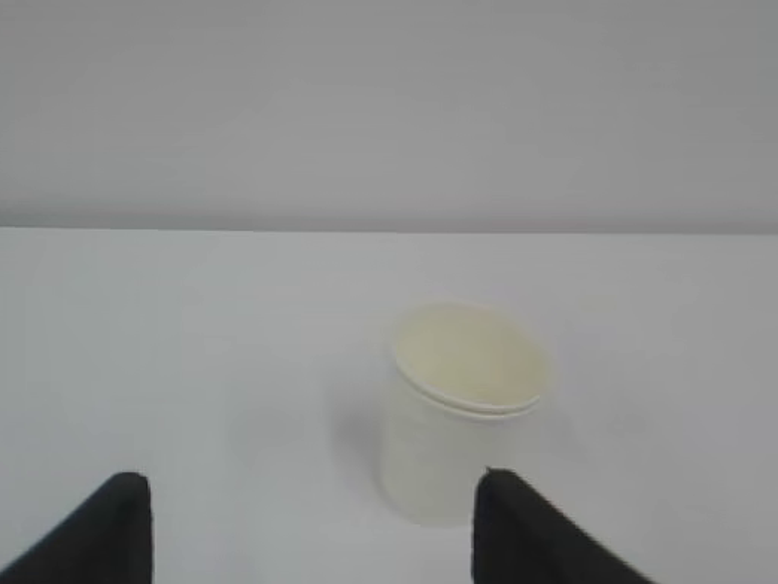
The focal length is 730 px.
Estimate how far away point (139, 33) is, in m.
0.462
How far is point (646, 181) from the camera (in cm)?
57.1
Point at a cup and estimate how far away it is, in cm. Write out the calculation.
Position in the image: (471, 373)
Edge pixels: (452, 524), (476, 305)
Span in pixels = sqrt((476 - 452)**2 + (524 - 305)**2) = 220 px
True span ~ 9.8 cm
Depth = focal length * true span / span in pixels = 730 * 9.8 / 220 = 32.5 cm
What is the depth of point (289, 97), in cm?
49.7
